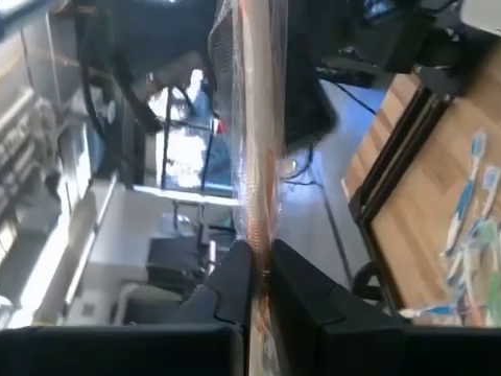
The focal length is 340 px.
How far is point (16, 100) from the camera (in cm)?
337.8
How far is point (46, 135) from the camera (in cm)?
393.8
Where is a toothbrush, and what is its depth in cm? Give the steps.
Position in the image: (478, 141)
Edges: (450, 256), (481, 131)
Apparent size = sqrt((481 - 450)^2 + (256 - 131)^2) = 129 px
True size: about 18.8 cm
Distance from the camera = focal length * true size / apparent size = 340 * 18.8 / 129 = 49.6 cm
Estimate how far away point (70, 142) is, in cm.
442.2
